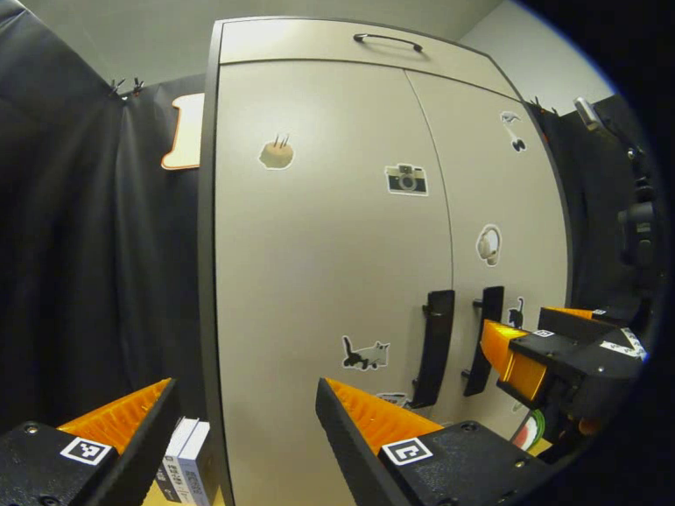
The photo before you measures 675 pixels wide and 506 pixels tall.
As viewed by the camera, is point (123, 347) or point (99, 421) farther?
point (123, 347)

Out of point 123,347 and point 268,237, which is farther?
point 123,347

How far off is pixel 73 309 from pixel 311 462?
0.63m

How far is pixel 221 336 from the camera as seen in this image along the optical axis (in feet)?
0.82

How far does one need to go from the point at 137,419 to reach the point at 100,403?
2.404ft

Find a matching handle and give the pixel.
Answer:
(434,348)

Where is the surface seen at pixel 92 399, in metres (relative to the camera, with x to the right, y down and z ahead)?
(-0.580, 0.445, 0.399)

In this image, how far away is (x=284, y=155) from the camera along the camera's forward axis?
26.8 centimetres

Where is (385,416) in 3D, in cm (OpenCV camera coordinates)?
(2.8, 8.0, 10.3)

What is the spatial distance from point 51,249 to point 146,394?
1.874ft

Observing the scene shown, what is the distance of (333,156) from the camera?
0.906 feet

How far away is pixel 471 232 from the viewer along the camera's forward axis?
0.977 feet

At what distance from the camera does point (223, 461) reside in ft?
0.79

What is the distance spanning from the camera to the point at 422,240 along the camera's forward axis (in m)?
0.29

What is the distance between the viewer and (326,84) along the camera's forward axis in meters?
0.28

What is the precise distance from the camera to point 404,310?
0.28 m

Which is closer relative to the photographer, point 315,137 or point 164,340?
point 315,137

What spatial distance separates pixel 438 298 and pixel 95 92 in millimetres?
966
